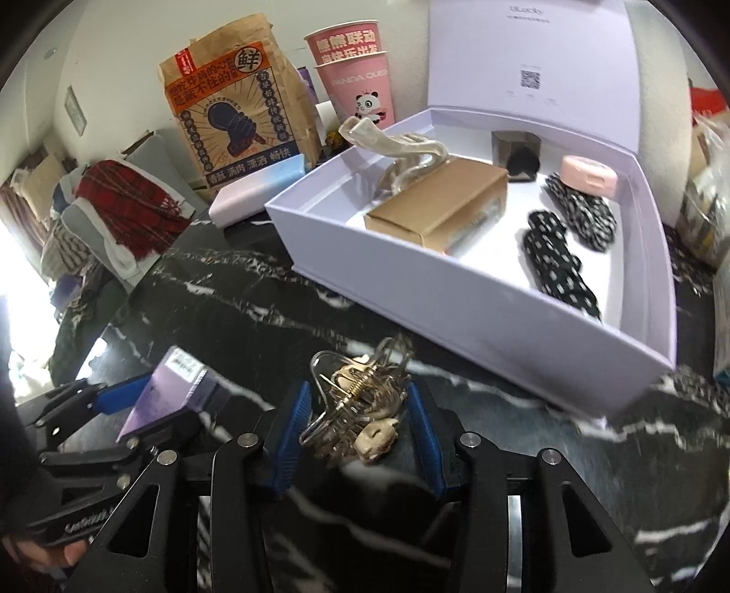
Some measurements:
<question>How far into the scene is the spot at [189, 321], counting from the camera? Measure in m.</question>
<answer>0.206 m.</answer>
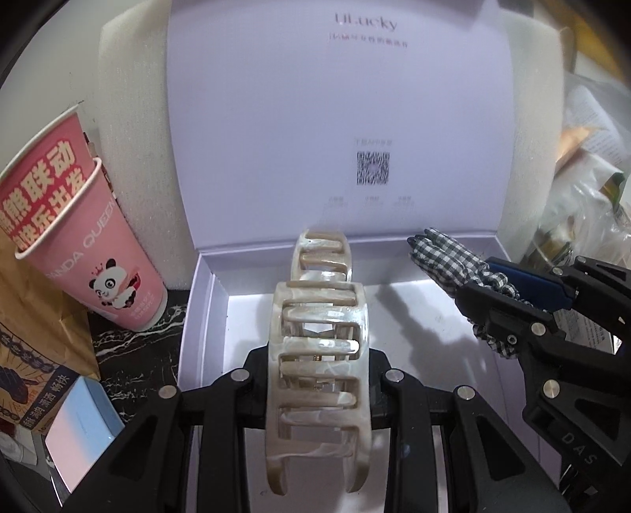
<question>How far into the scene is the spot at [438, 271], counting from the camera? Measure in m.</question>
<answer>0.119 m.</answer>
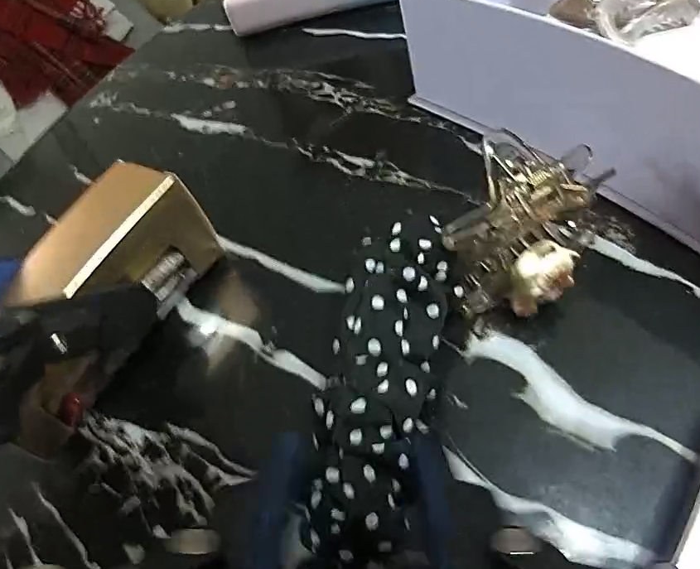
<question>How far into the scene is the spot at [397, 257], counting from the camera? Measure in m.</question>
<answer>0.134 m.</answer>
